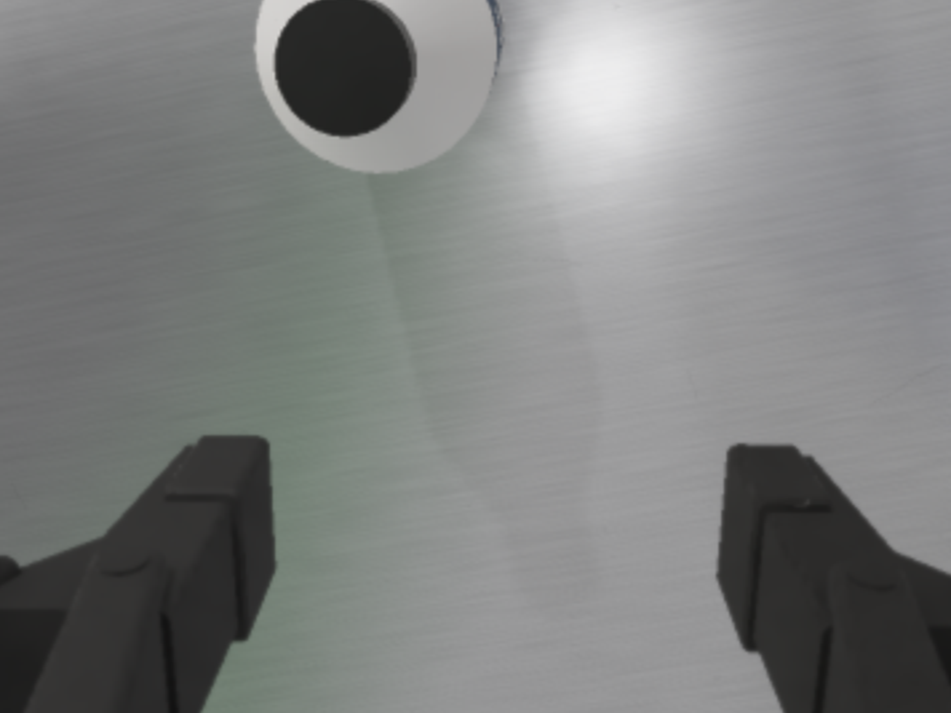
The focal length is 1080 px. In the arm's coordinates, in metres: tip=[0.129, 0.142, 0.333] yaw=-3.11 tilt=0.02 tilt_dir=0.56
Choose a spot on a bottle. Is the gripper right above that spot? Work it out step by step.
Bottle: pixel (369, 49)
Spot straight below the gripper: (516, 157)
Offset right in the image ≈ -0.030 m
Offset up in the image ≈ 0.049 m
Image right, in the arm's axes = (cos(yaw), sin(yaw)) = (cos(-3.11), sin(-3.11)) = (-1.000, -0.032)
Image up, in the arm's axes = (-sin(yaw), cos(yaw)) = (0.032, -1.000)
Move = offset right × image right + offset up × image up = -0.030 × (-1.000, -0.032) + 0.049 × (0.032, -1.000) = (0.032, -0.048) m
Goal = tip + move = (0.129, 0.142) + (0.032, -0.048) = (0.161, 0.094) m
Length of the move = √(0.032² + (-0.048)²) = 0.058 m
Lined up (within 0.02 m)? 0.058 ≥ 0.02, so no
